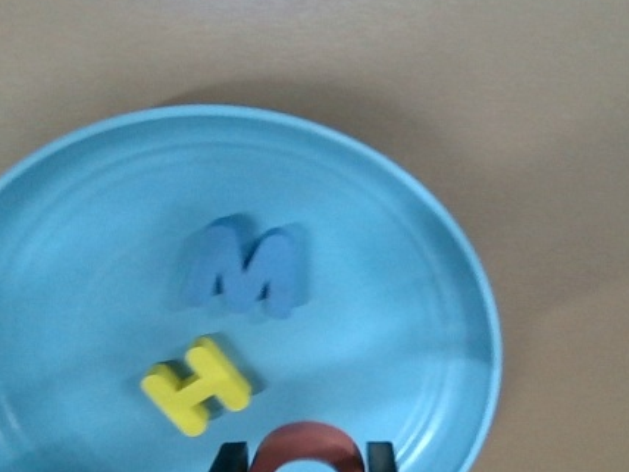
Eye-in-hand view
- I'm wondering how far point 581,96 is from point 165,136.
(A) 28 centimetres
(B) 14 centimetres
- (B)
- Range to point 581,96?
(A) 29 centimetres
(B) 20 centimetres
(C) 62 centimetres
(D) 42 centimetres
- (B)
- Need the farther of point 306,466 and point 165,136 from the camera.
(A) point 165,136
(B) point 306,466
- (B)
